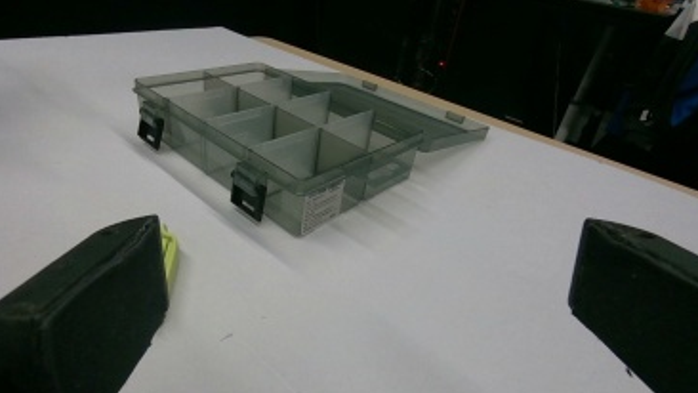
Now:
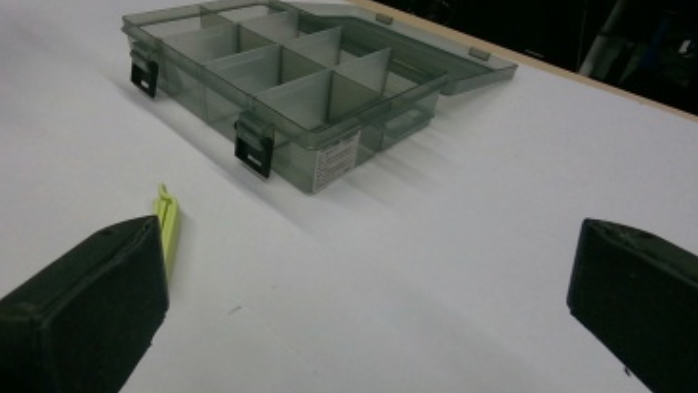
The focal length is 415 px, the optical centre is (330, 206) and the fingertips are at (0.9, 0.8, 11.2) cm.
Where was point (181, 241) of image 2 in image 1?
[178, 276]
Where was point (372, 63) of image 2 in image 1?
[357, 123]
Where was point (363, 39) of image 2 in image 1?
[349, 102]
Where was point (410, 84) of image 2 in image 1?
[390, 141]
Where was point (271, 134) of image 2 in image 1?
[265, 182]
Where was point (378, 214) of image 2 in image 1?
[361, 256]
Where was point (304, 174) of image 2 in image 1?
[293, 219]
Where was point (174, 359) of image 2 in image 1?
[167, 380]
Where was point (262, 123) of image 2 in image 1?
[256, 171]
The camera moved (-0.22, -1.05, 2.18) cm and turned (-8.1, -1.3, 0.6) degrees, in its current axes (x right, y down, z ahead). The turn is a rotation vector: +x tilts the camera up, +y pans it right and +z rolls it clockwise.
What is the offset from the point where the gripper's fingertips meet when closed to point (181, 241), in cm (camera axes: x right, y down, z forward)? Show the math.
Same point in image 1: (178, 276)
Lens distortion: small
Corrected for the turn = (178, 276) rotated by (8.1, 1.3, -0.6) degrees = (191, 218)
Disparity in y = 218 - 241 = -23 px
Pixels from centre = 218 - 206 = 12 px
Depth = (focal length * move down - pixels from centre * move ahead) / disparity = (415 * (-1.05) - 12 * 2.18) / (-23) = (-435.75 - 26.16) / (-23) = -461.91 / (-23) = 20.1 cm
Right of the camera = (x - centre x) * depth / focal length = (181 - 330) * 20.1 / 415 = -7.2 cm
Down from the camera = (y - centre y) * depth / focal length = (241 - 206) * 20.1 / 415 = 1.7 cm
Offset = (right, down, depth) - fingertips = (-7.2, 1.7, 20.1) - (0.9, 0.8, 11.2) = (-8.1, 0.9, 8.9) cm
Between the fingers? no
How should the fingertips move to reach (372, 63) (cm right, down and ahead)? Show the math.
Same point in image 1: (357, 123)
Lens distortion: small
Corrected for the turn = (357, 123) rotated by (8.1, 1.3, -0.6) degrees = (367, 59)
Disparity in x = 367 - 372 = -5 px, too small to triangulate
Depth by eye: about 28.9 cm
Right of the camera = (x - centre x) * depth / focal length = (372 - 330) * 28.9 / 415 = 2.9 cm
Down from the camera = (y - centre y) * depth / focal length = (63 - 206) * 28.9 / 415 = -10.0 cm
Offset = (right, down, depth) - fingertips = (2.9, -10.0, 28.9) - (0.9, 0.8, 11.2) = (2.0, -10.8, 17.7) cm
Between the fingers? no
